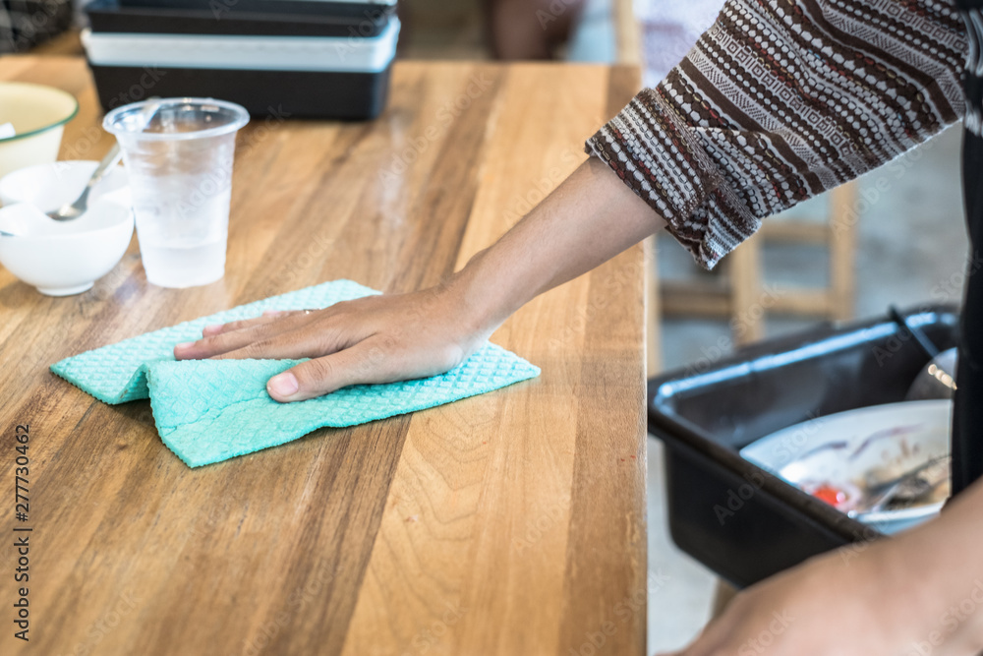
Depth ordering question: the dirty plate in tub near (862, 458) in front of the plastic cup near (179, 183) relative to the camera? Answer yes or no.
No.
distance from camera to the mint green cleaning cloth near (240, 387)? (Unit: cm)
89.7 centimeters.
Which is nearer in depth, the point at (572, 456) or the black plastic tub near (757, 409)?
The point at (572, 456).
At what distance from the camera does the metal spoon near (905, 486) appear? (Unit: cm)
117.9 centimeters.
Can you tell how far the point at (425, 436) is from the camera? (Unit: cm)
87.2 centimeters.
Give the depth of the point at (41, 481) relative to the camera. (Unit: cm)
83.6 centimeters.
